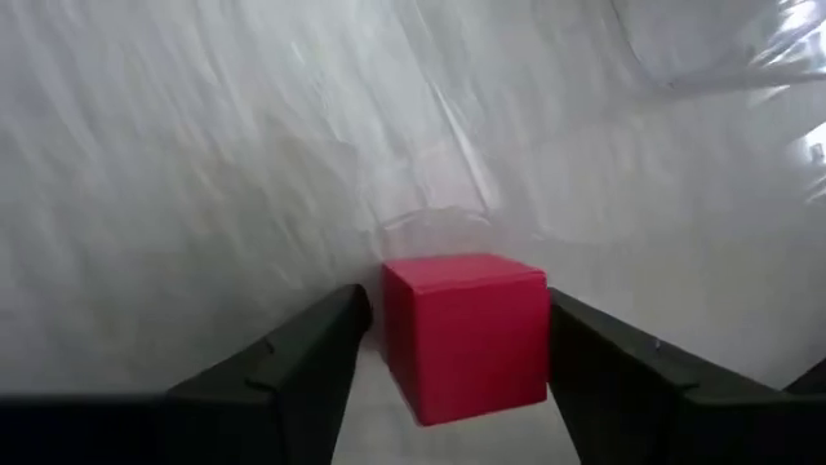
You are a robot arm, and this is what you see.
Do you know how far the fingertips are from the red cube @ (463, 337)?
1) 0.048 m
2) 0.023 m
2
